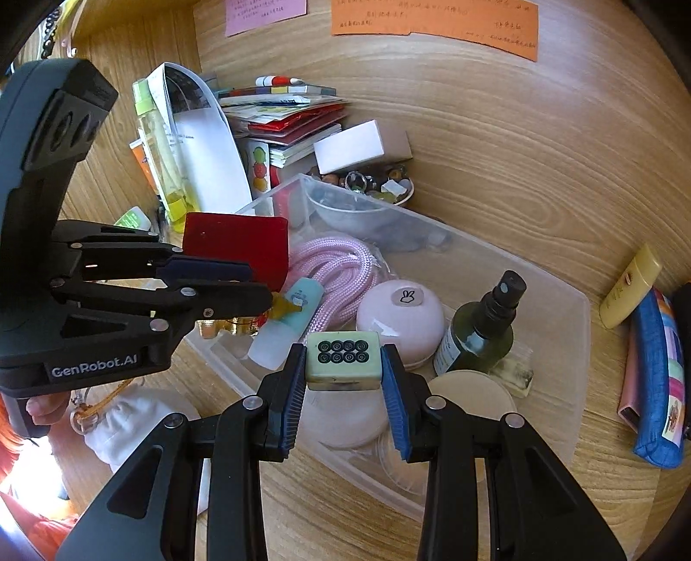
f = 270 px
the point at 316,61 z distance from camera:
224 mm
which nearer the point at 393,151 vs the point at 425,340:
the point at 425,340
depth reading for the point at 232,145:
201 mm
the point at 212,325 compared to the point at 154,105, nearer:
the point at 212,325
depth reading for the point at 202,380:
181 mm
the point at 425,340 to the point at 316,61 dist:
311 mm
